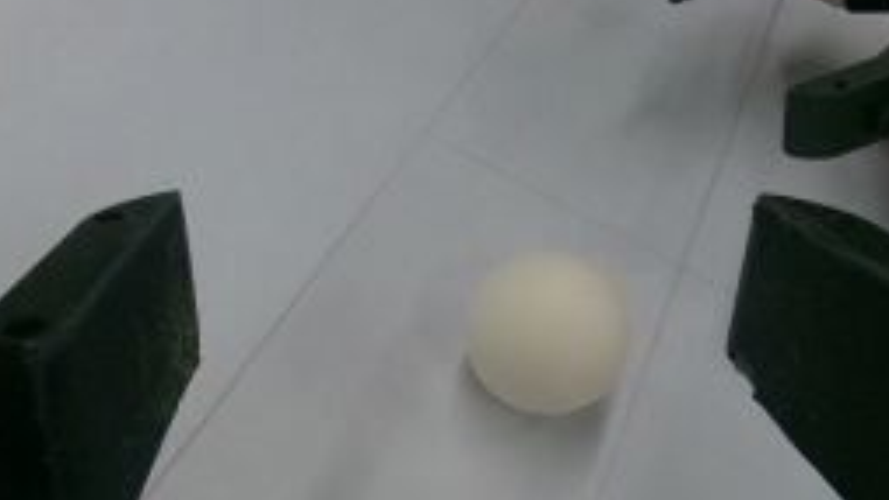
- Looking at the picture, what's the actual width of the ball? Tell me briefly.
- Best guess: 3.8 cm.
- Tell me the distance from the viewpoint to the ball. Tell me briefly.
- Close to 17.0 cm.
